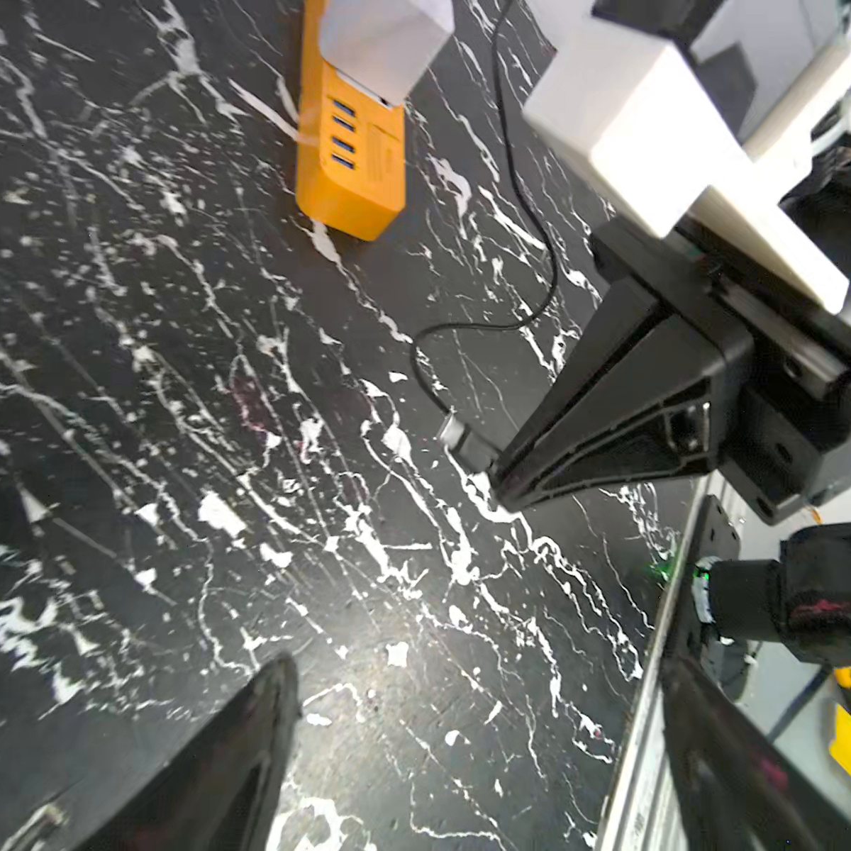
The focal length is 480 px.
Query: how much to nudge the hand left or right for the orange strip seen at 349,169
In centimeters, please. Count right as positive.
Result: -6.6
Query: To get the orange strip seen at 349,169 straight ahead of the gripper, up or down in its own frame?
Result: up
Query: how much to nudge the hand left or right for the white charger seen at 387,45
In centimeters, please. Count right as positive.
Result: -4.7
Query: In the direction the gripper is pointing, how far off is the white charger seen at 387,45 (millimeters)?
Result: 231
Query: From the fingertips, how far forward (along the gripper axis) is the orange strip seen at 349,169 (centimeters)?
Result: 20.6
